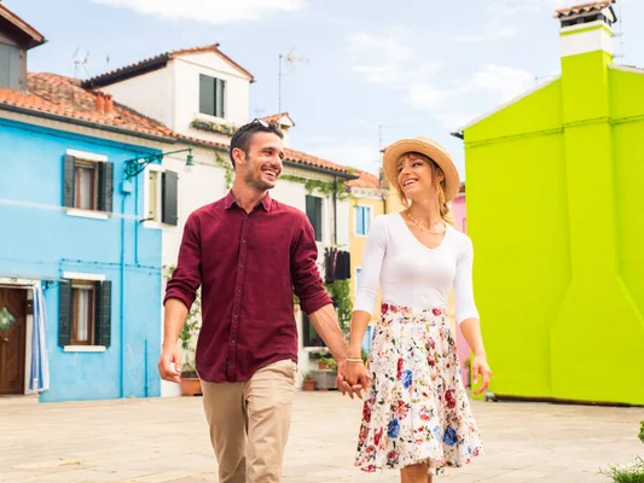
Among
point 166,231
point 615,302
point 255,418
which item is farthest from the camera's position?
point 166,231

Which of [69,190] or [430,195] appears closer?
[430,195]

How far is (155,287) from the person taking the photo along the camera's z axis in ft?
71.9

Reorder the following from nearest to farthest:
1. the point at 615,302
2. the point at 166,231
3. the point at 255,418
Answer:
the point at 255,418 < the point at 615,302 < the point at 166,231

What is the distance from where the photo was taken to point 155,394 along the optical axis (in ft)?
70.6

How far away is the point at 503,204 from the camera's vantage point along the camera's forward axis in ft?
62.5

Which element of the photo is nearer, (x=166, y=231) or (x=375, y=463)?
(x=375, y=463)

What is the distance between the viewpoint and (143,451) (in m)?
9.48

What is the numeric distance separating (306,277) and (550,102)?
15.6m

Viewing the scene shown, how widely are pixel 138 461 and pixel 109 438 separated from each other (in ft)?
8.24

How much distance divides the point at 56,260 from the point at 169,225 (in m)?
3.19

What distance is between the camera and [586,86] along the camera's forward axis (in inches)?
718

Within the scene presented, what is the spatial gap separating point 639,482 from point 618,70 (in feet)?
44.3

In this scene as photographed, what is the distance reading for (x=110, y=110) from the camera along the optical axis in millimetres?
23006

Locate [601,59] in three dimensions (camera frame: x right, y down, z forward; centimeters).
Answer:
(535, -349, 1817)

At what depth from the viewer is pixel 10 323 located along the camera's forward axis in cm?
1933

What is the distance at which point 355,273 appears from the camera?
102 feet

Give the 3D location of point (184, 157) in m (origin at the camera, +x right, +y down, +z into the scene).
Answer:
(-3.35, -2.04, 23.04)

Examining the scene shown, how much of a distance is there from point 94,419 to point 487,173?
947 centimetres

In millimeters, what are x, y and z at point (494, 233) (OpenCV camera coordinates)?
(3481, -158, 19085)

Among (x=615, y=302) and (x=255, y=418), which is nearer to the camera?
(x=255, y=418)

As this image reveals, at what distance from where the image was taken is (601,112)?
17916 mm

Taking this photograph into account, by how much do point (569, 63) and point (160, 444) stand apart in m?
12.1
